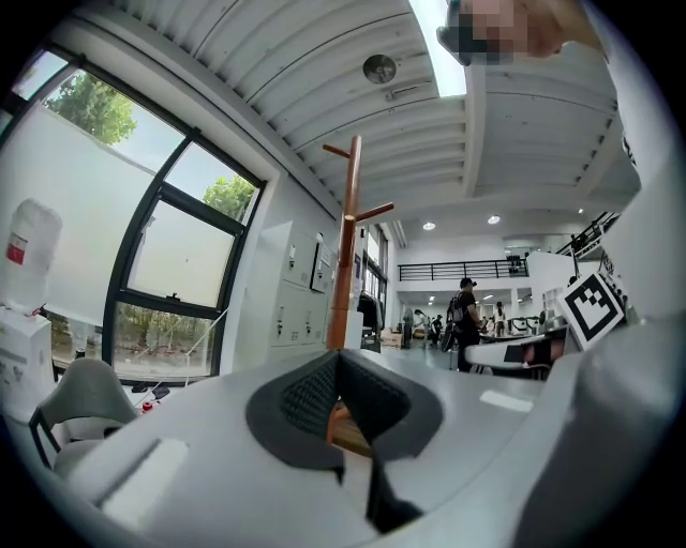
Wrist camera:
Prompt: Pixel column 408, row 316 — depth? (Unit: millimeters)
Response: Approximately 5642 mm.

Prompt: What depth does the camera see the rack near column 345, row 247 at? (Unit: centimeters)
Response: About 26.5 cm.

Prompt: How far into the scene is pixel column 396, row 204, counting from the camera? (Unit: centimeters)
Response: About 213.1 cm.

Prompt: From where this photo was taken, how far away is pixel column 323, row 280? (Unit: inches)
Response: It's roughly 56.2 in from the lens.

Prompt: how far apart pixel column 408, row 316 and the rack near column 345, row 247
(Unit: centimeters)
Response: Around 619.9 cm, point to point.

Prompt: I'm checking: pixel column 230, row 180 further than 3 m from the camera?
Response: No.

